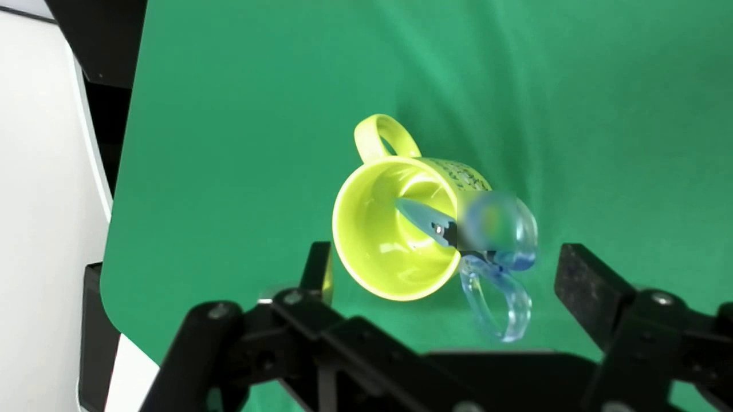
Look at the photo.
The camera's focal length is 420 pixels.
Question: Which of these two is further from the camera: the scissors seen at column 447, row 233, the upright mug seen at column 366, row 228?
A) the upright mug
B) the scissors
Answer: A

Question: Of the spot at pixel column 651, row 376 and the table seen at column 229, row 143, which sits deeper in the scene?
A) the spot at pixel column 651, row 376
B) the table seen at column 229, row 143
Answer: B

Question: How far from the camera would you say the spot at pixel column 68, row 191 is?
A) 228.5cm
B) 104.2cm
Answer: B

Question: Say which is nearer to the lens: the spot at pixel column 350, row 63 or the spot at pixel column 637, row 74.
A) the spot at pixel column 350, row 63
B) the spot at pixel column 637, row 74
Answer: B

